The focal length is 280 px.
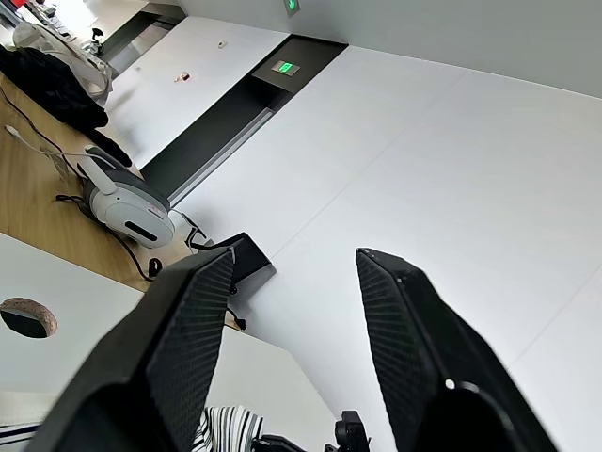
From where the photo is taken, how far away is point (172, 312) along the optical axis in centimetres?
6.2

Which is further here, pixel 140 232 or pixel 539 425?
pixel 140 232

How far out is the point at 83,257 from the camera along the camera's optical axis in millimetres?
406

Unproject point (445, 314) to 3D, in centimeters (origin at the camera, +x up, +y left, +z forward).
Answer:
(-1.6, -3.1, 6.1)

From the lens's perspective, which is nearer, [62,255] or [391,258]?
[391,258]

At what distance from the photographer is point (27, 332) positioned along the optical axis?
24.4 centimetres

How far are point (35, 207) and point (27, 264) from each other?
148 millimetres

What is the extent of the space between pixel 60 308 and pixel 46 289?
0.027 m

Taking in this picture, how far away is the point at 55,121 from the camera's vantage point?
76.9 cm

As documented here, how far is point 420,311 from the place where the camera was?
6.2 centimetres

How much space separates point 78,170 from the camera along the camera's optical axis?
2.060 ft

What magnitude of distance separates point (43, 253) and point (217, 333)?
37.5 centimetres

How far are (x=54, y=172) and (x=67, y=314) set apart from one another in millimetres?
382

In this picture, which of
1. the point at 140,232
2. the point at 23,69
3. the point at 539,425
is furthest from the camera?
the point at 23,69

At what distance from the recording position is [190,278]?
0.233 ft

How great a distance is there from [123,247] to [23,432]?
390mm

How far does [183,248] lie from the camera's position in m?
0.810

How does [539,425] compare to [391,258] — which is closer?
[539,425]

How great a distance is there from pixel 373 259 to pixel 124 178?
0.593 metres

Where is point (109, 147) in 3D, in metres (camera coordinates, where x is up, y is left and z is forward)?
(0.342, 0.701, 1.038)

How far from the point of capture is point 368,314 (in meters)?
0.090

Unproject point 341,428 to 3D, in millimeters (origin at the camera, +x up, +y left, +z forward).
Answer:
(-196, -41, 299)

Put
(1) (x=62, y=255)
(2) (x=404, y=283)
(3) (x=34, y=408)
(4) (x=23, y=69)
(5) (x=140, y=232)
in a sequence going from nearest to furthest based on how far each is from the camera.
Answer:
(2) (x=404, y=283)
(3) (x=34, y=408)
(1) (x=62, y=255)
(5) (x=140, y=232)
(4) (x=23, y=69)
